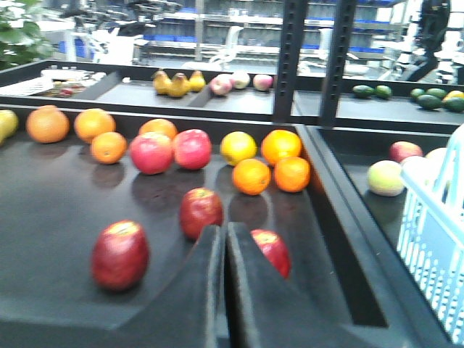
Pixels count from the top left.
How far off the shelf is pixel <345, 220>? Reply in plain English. Its height is 6.6cm.
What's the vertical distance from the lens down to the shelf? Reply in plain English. It's 34.4cm up.
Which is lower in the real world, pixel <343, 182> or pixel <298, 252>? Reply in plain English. Pixel <298, 252> is lower.
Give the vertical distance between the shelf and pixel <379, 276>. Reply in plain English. Its height is 6.7cm.
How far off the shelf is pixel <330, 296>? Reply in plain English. Its height is 0.0cm.
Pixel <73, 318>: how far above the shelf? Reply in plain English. It's 7.0cm up.
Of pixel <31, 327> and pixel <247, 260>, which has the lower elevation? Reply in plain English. It's pixel <31, 327>.
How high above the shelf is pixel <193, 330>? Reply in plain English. Its height is 29.1cm.
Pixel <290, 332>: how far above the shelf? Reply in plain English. Its height is 29.2cm.
